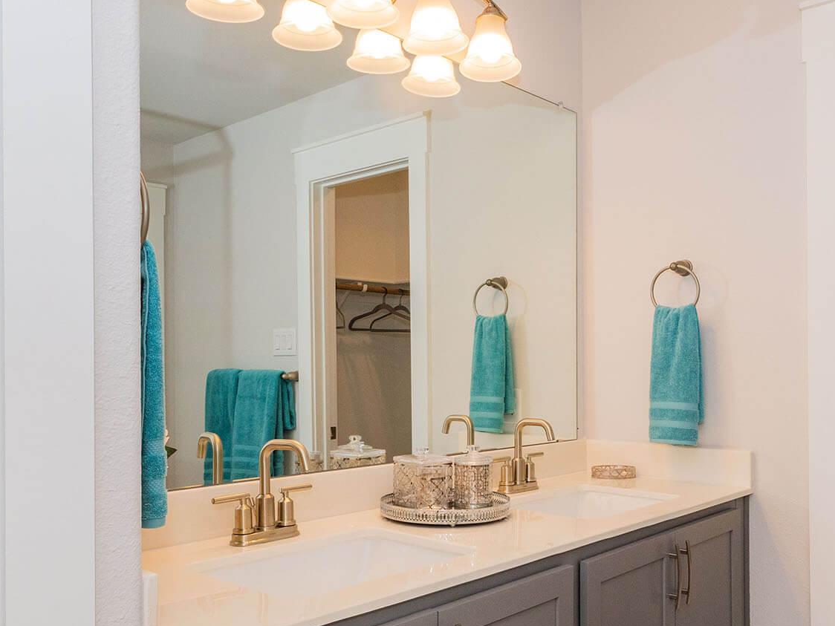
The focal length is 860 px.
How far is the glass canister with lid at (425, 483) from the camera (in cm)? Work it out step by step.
Edges: (393, 480), (451, 480)
True size ≈ 12.9 cm
Apparent size = 451 - 393 = 58 px
Distance = focal length · true size / apparent size = 860 · 12.9 / 58 = 191.3 cm
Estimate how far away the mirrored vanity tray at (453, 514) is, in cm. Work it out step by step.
Edges: (380, 511), (510, 508)
True size ≈ 28.2 cm
Apparent size = √((510 - 380)² + (511 - 508)²) = 130 px
Distance = focal length · true size / apparent size = 860 · 28.2 / 130 = 186.6 cm
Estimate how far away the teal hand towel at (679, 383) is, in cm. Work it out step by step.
Edges: (676, 306), (676, 444)
True size ≈ 39.0 cm
Apparent size = 444 - 306 = 138 px
Distance = focal length · true size / apparent size = 860 · 39.0 / 138 = 243.0 cm
